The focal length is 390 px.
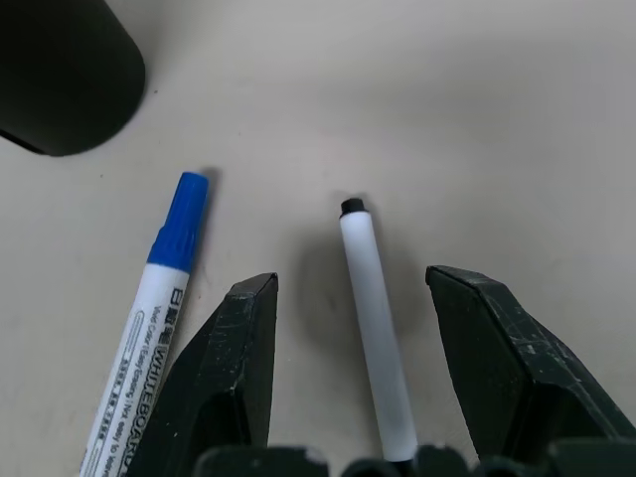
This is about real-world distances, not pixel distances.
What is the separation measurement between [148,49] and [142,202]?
0.225ft

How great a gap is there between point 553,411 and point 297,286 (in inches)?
3.11

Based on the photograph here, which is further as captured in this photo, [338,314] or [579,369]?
[338,314]

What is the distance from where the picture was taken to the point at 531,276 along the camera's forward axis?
4.54 inches

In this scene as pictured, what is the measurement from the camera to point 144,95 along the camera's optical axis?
0.508ft

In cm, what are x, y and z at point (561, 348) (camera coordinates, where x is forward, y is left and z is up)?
(6.6, -4.2, -1.8)

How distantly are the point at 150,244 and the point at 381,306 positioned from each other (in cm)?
8.2

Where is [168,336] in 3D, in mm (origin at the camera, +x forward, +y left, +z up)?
(122, 46, -30)

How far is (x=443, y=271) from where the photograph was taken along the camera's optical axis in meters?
0.10

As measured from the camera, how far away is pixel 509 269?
0.382 feet

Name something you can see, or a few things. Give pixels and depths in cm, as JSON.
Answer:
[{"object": "blue cap", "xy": [181, 229], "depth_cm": 12.8}]

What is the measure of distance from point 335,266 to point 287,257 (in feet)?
0.05

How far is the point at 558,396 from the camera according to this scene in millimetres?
60

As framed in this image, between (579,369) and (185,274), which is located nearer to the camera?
(579,369)

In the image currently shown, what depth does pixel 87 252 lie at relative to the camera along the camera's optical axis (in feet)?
0.45

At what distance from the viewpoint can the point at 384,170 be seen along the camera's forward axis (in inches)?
5.16

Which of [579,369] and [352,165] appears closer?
[579,369]

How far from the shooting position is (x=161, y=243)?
0.13 metres
